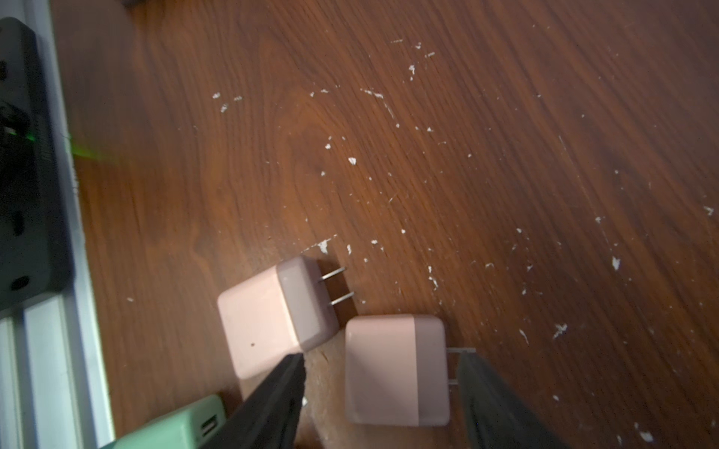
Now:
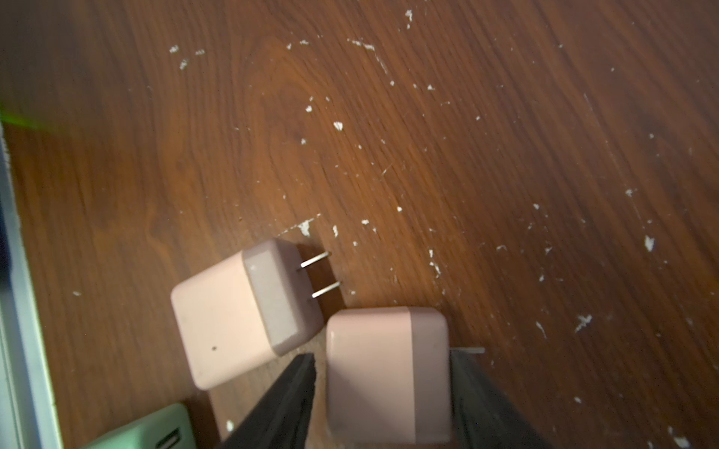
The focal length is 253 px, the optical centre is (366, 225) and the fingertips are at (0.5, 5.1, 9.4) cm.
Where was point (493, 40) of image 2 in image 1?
[482, 91]
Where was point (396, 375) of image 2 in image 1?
[402, 369]
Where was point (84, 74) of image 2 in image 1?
[141, 115]
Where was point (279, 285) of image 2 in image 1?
[306, 294]
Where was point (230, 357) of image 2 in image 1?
[265, 352]
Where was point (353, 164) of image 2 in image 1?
[364, 193]
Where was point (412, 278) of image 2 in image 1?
[414, 290]
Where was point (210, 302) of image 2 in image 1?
[250, 307]
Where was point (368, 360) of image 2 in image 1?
[380, 356]
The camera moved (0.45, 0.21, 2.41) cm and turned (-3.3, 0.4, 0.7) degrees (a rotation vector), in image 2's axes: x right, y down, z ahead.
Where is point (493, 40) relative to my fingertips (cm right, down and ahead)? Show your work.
Same point in image 1: (482, 91)
Lens distortion: small
Without the rotation = (482, 91) rotated by (3.3, -0.4, -0.7) degrees = (482, 71)
Shift in y = 71 − 40 = 31 px
Pixels from centre = 71 − 225 = -154 px
Depth = (focal length × move down − pixels from centre × move ahead) / shift = (253 × 0.21 − (-154) × 2.41) / 31 = (53.13 − (-371.14)) / 31 = 424.27 / 31 = 13.7 cm
Right of the camera ≈ 6.8 cm
Down from the camera ≈ -9.4 cm
Offset = (right, down, depth) − fingertips = (6.8, -9.4, 13.7) − (0.5, 5.1, 9.4) = (6.3, -14.5, 4.3) cm
Between the fingers? no
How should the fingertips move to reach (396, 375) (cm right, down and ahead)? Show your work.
Same point in image 1: (402, 369)
Lens distortion: small
Without the rotation = (402, 369) rotated by (3.3, -0.4, -0.7) degrees = (401, 350)
Shift in y = 350 − 375 = -25 px
Pixels from centre = 350 − 225 = 125 px
Depth = (focal length × move down − pixels from centre × move ahead) / shift = (253 × 0.21 − 125 × 2.41) / (-25) = (53.13 − 301.25) / (-25) = -248.12 / (-25) = 9.9 cm
Right of the camera ≈ 1.2 cm
Down from the camera ≈ 5.5 cm
Offset = (right, down, depth) − fingertips = (1.2, 5.5, 9.9) − (0.5, 5.1, 9.4) = (0.7, 0.4, 0.5) cm
Between the fingers? yes
